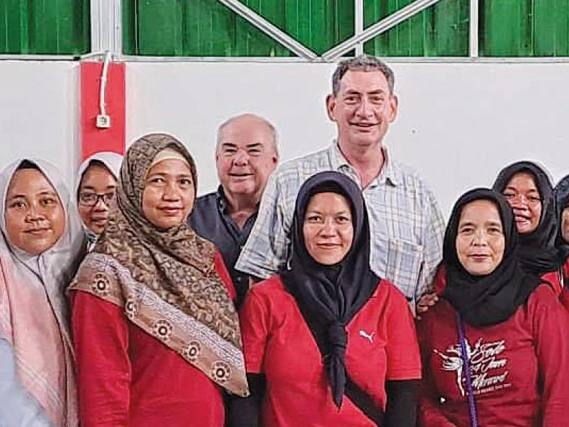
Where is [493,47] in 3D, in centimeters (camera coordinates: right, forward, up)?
(128, 729, 101)

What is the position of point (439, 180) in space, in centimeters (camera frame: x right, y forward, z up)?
(92, 705, 19)

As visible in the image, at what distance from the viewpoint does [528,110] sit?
7016 mm

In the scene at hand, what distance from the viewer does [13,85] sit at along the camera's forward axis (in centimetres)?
702

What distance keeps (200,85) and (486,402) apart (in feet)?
14.5

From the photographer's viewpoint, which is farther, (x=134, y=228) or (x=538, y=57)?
(x=538, y=57)

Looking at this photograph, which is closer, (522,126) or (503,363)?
(503,363)

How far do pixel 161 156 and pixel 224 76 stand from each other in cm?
426

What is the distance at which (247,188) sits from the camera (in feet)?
12.8

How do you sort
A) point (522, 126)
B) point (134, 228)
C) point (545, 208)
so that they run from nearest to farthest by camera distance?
point (134, 228)
point (545, 208)
point (522, 126)

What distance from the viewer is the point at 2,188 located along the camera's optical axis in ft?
9.65

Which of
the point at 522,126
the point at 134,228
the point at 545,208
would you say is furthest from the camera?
the point at 522,126

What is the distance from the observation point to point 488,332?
2.93 metres

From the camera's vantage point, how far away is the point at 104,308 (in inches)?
109

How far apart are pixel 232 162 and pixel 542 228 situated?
1036 mm

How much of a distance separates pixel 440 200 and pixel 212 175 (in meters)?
1.36

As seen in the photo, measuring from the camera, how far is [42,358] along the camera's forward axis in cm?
284

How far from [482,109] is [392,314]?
4.28m

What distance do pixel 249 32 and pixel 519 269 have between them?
4.54 metres

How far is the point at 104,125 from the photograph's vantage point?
6.95 meters

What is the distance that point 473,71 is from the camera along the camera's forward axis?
23.2 ft

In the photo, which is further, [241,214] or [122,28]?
[122,28]

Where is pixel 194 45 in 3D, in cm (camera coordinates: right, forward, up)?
(-53, 731, 101)
